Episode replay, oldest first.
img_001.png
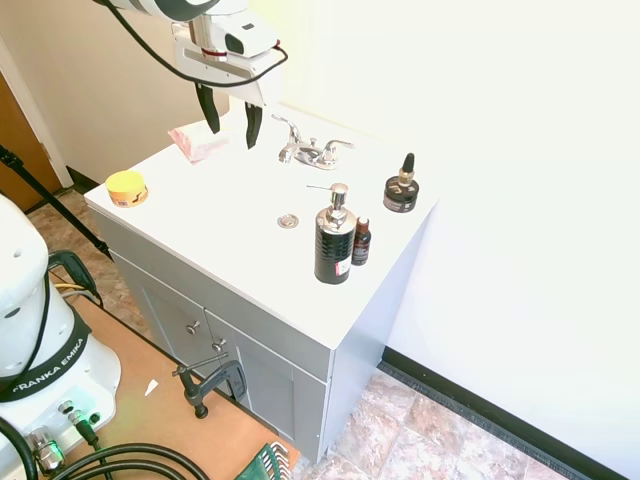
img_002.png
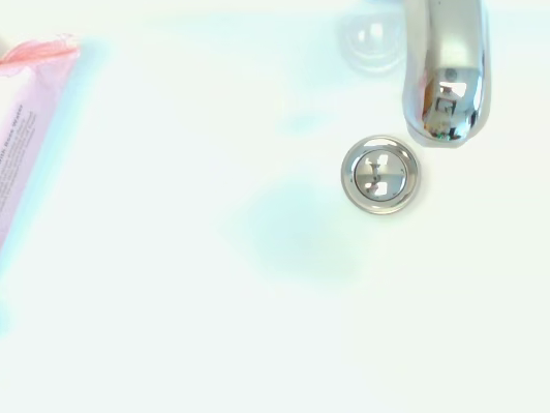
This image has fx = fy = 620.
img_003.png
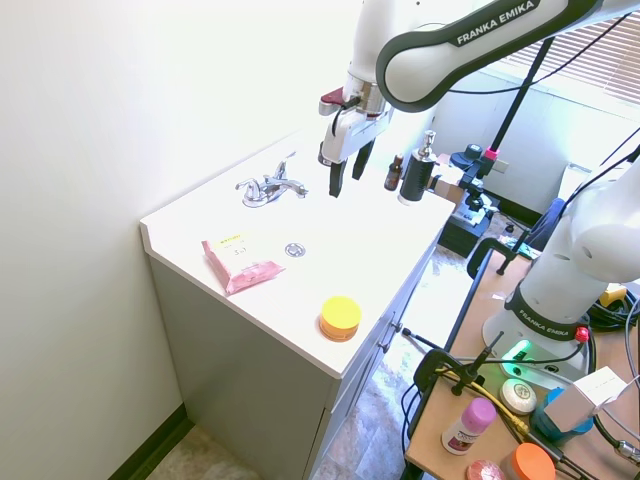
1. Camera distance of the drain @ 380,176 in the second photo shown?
It's about 49.8 cm away.
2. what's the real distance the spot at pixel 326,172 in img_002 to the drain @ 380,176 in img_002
I get 4.5 cm.
